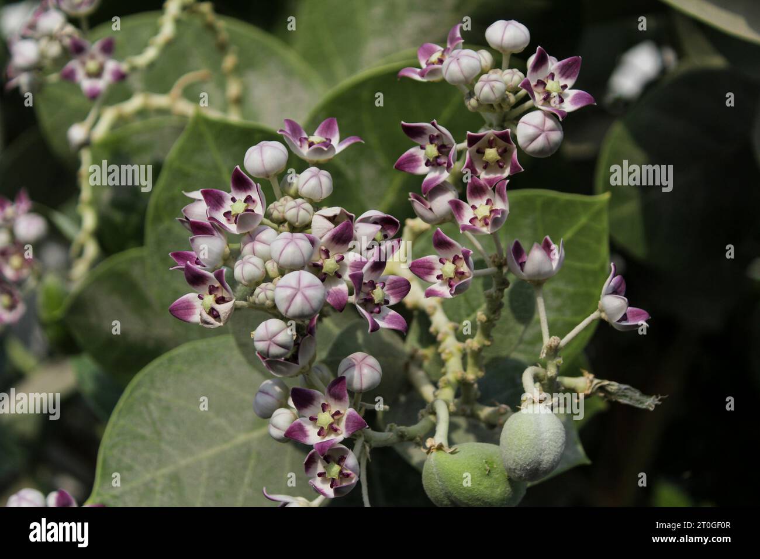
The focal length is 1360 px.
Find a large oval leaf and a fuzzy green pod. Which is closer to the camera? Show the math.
Large oval leaf: pixel (194, 435), depth: about 54.8 cm
Fuzzy green pod: pixel (470, 478), depth: about 46.3 cm
Depths: 46.3 < 54.8
Closer: fuzzy green pod
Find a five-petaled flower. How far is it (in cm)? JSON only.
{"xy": [380, 290], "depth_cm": 46.6}
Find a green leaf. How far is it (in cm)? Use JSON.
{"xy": [185, 60], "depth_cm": 67.4}
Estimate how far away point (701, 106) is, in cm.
64.5
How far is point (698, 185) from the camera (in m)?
0.644
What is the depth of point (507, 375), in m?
0.529
